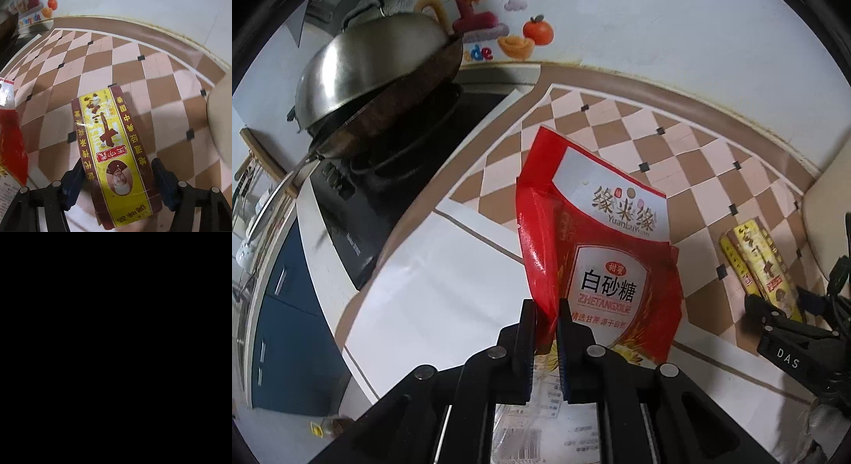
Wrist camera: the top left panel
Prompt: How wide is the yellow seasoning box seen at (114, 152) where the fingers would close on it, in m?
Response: 0.039

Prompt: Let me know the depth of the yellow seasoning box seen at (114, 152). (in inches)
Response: 2.9

